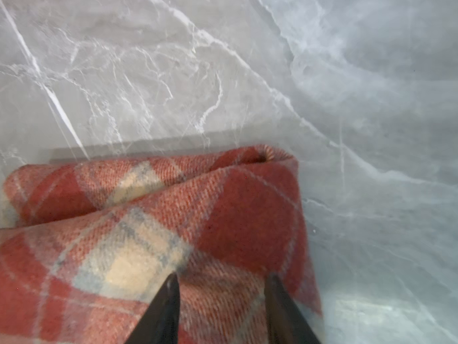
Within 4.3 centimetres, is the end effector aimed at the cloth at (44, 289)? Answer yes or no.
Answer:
No
